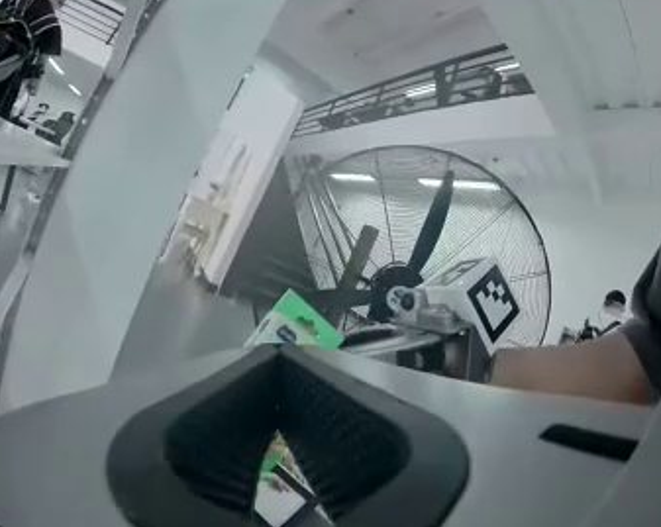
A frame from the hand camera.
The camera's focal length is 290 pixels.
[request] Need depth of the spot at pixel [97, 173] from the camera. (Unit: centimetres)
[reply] 41.8 cm
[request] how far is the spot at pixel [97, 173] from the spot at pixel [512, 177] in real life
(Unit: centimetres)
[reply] 422.0 cm
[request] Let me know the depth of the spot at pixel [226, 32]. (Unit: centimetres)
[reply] 46.1 cm
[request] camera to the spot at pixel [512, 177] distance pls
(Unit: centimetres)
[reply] 348.3 cm
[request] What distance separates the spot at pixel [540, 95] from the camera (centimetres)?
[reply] 175.6 cm
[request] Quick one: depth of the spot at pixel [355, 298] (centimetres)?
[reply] 76.7 cm
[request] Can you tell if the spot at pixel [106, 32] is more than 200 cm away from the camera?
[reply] yes
